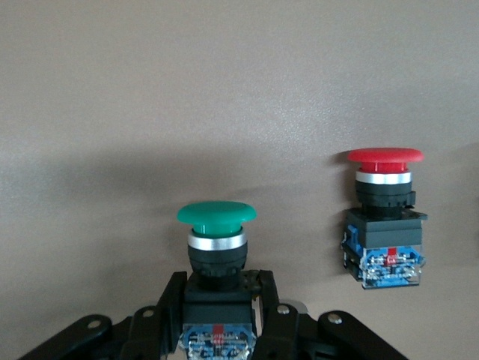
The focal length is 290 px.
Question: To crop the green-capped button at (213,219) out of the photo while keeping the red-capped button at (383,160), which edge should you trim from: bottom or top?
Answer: Bottom

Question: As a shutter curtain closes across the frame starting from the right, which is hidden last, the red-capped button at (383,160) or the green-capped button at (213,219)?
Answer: The green-capped button

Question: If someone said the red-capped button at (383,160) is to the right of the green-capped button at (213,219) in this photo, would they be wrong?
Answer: No

